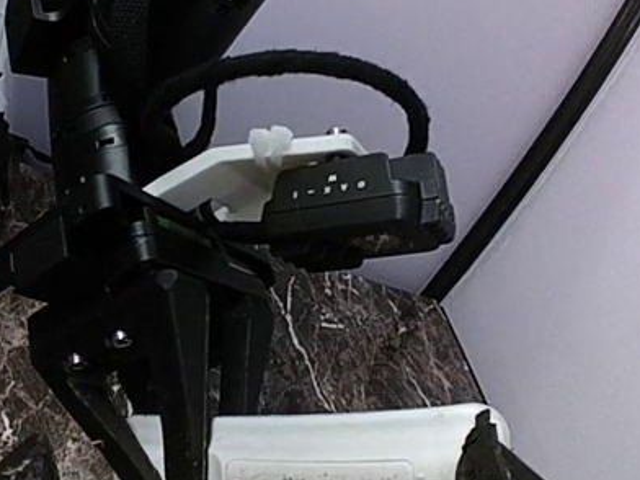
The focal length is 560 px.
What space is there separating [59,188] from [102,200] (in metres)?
0.066

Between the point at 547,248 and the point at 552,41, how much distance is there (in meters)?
0.314

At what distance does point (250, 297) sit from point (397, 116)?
0.628 m

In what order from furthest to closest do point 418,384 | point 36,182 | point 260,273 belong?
point 418,384, point 36,182, point 260,273

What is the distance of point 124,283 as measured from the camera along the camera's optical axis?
0.160 m

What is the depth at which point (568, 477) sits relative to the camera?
65.0 cm

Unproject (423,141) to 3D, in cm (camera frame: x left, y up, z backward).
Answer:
(-3.1, 2.8, -16.1)

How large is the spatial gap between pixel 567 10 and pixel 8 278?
0.827 metres

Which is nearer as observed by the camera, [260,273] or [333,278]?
[260,273]

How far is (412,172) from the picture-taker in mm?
156

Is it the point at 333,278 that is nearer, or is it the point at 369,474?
the point at 369,474

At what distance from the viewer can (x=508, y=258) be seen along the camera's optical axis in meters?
0.889

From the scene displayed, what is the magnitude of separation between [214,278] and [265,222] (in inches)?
1.17

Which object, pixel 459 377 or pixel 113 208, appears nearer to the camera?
pixel 113 208

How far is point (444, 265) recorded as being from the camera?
3.231ft

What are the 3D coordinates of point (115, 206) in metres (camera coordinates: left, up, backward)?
(0.058, 0.009, -0.152)

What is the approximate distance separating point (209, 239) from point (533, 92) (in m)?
0.759

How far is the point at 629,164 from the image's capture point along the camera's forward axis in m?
0.720

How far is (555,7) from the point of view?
2.400ft

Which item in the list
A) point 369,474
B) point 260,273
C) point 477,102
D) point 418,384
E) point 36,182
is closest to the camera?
point 369,474

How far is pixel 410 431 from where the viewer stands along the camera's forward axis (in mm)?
137

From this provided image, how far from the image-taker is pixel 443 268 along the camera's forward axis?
98.7 centimetres

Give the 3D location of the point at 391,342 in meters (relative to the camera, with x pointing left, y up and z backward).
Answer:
(-0.102, -0.145, -0.786)
